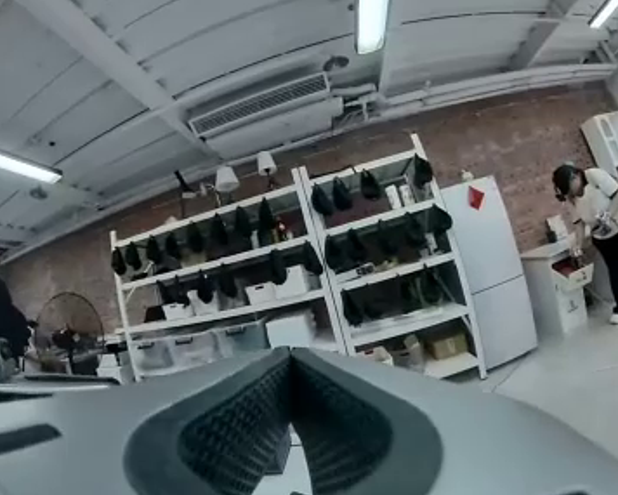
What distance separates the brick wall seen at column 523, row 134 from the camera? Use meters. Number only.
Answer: 2.52
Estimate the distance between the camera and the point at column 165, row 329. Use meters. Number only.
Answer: 2.42
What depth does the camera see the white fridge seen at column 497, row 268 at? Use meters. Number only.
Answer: 1.92
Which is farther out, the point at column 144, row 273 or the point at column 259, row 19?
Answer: point at column 144, row 273
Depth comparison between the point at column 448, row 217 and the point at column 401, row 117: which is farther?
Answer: point at column 401, row 117
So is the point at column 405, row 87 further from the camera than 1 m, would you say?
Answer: Yep.
